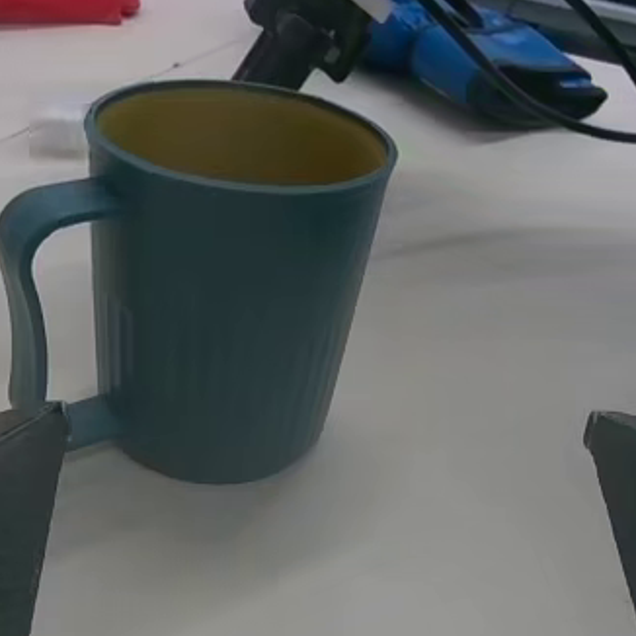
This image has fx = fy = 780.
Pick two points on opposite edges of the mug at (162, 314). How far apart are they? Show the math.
True span ~ 11.3 cm
Edge pixels: (125, 453), (226, 82)
Span in the image = sqrt((226 - 125)**2 + (453 - 82)**2) = 385 px
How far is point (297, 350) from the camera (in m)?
0.20
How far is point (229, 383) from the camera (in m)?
0.20
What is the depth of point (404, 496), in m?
0.23
